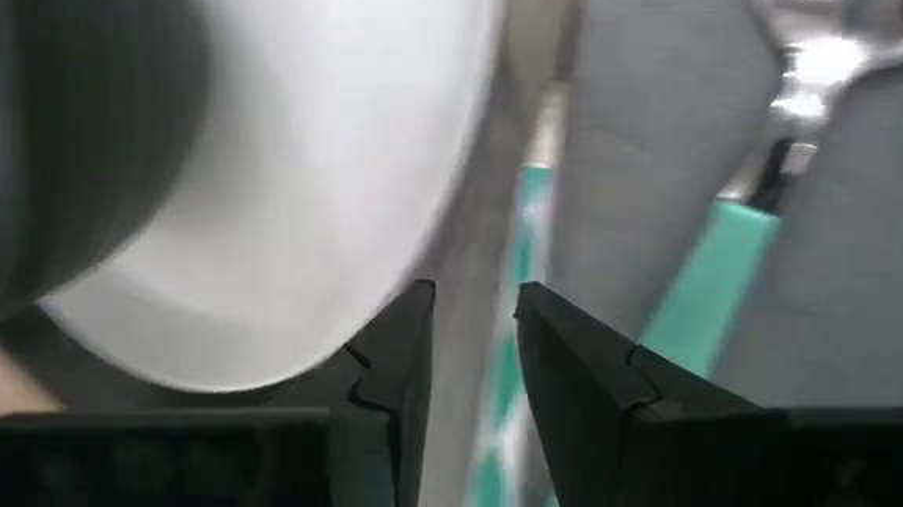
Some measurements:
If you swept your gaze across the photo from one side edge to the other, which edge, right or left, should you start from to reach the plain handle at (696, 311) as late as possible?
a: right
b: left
b

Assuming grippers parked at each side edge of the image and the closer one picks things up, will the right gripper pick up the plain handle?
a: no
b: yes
b

